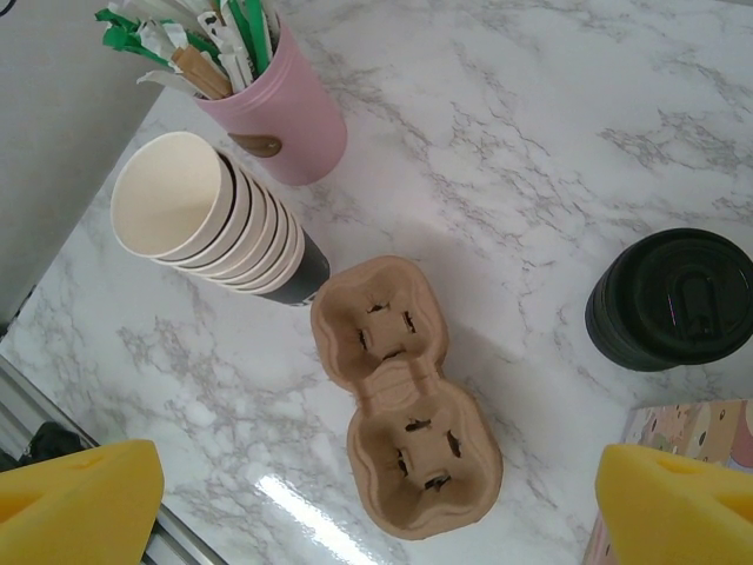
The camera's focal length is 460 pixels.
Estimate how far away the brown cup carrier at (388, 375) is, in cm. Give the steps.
Physical size ≈ 21.2 cm
Edge pixels: (345, 272), (453, 529)
Size in pixels = √((453 − 345)² + (529 − 272)²) = 279 px
Distance from the camera = focal length × physical size ÷ size in pixels = 460 × 21.2 ÷ 279 = 35.0 cm
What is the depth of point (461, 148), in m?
0.482
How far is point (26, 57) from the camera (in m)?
0.540
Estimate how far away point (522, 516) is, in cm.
37.8
